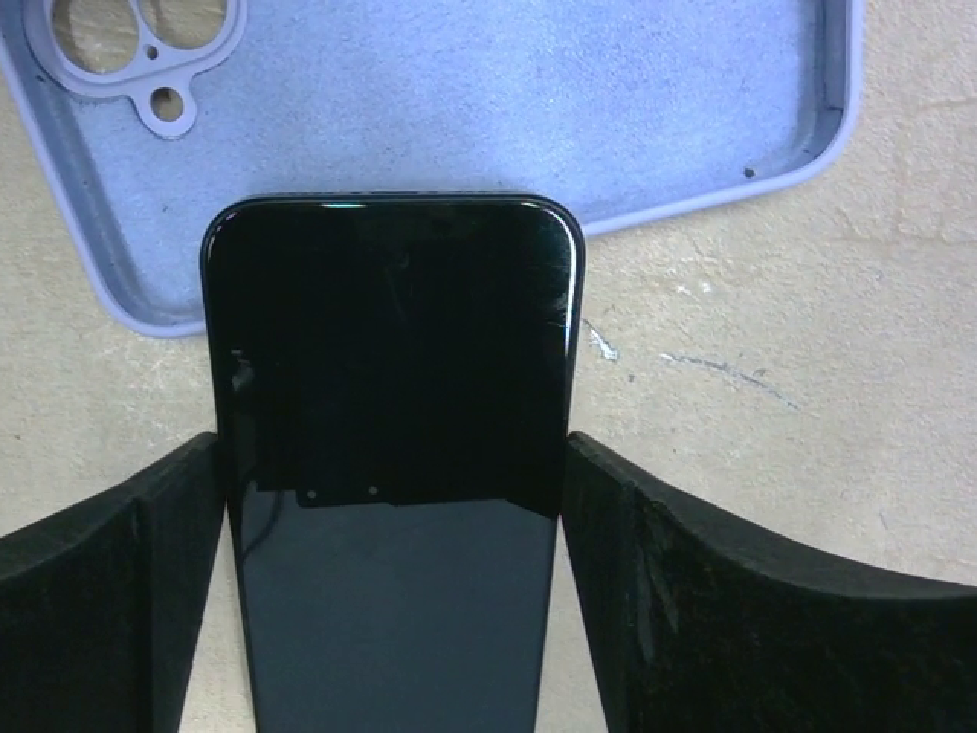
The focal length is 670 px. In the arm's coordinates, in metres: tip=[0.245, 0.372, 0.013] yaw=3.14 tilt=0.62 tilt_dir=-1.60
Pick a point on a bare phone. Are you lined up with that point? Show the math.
Bare phone: pixel (393, 301)
Spot straight below the gripper: (391, 445)
Gap right in the image: about 0.001 m
Gap up in the image: about 0.035 m
Image right, in the arm's axes = (cos(yaw), sin(yaw)) = (cos(3.14), sin(3.14)) = (-1.000, 0.002)
Image up, in the arm's axes = (-sin(yaw), cos(yaw)) = (-0.002, -1.000)
Move = gap right * image right + gap up * image up = 0.001 * (-1.000, 0.002) + 0.035 * (-0.002, -1.000) = (-0.001, -0.035) m
New position = tip + move = (0.245, 0.372) + (-0.001, -0.035) = (0.244, 0.337) m
Length of the move = sqrt((-0.001)^2 + (-0.035)^2) = 0.035 m
Lined up (within 0.02 m)? 0.035 >= 0.02, so no
